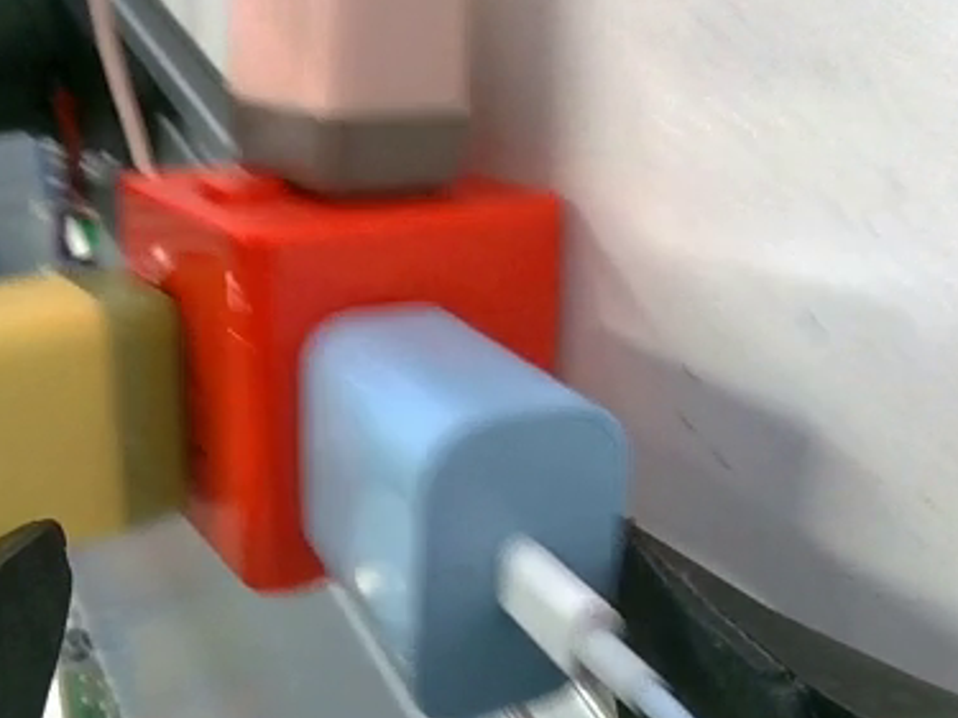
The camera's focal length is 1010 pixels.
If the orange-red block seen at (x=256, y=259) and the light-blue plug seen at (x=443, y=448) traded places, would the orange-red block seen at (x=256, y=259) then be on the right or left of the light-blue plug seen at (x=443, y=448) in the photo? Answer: right
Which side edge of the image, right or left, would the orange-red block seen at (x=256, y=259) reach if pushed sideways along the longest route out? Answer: right
